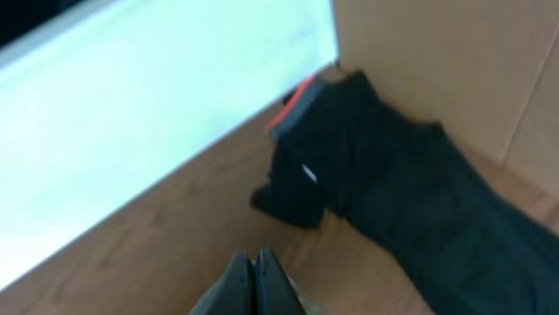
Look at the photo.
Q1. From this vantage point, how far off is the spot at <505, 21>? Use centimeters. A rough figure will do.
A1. 45

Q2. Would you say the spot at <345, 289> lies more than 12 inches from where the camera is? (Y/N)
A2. Y.

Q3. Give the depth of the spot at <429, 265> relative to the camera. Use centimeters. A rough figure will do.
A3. 54

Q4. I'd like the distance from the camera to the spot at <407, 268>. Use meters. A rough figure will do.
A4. 0.55

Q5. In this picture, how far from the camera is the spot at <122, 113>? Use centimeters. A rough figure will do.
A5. 62

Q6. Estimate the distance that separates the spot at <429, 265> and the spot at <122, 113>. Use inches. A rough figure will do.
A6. 23

